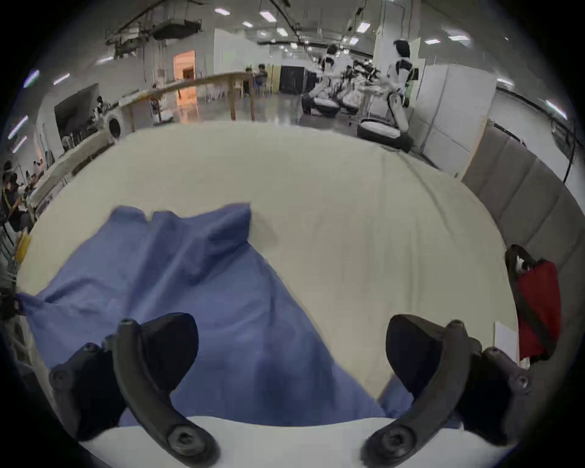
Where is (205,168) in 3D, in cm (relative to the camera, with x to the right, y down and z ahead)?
(-20.1, -15.4, 35.0)

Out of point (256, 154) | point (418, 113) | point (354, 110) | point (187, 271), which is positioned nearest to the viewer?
point (187, 271)

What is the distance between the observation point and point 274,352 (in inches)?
5.37

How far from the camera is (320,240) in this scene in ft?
0.773

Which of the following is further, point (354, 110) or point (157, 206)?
point (354, 110)

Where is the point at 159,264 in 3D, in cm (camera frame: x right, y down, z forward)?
(-17.4, 4.0, 18.1)

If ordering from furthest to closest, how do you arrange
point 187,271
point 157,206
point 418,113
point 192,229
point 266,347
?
point 418,113, point 157,206, point 192,229, point 187,271, point 266,347

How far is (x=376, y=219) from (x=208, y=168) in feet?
1.198

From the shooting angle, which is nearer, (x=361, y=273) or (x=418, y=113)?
(x=361, y=273)

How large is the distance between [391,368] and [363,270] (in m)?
0.126

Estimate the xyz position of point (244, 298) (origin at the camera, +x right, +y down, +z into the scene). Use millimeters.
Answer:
(-50, 67, 168)

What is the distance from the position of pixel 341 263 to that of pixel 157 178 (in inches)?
17.30

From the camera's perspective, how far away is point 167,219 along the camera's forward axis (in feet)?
0.732

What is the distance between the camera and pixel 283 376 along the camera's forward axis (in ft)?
0.401

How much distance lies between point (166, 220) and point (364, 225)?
312mm

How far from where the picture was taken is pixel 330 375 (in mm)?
125

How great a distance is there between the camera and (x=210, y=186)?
302 millimetres

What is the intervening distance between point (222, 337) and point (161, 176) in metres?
0.394

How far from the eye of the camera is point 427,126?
1908 millimetres

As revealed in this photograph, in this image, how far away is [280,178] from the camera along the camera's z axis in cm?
33.2

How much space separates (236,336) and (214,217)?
0.168 meters

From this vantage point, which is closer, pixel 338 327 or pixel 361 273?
pixel 338 327

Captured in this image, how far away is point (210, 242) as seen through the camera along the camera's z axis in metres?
0.200
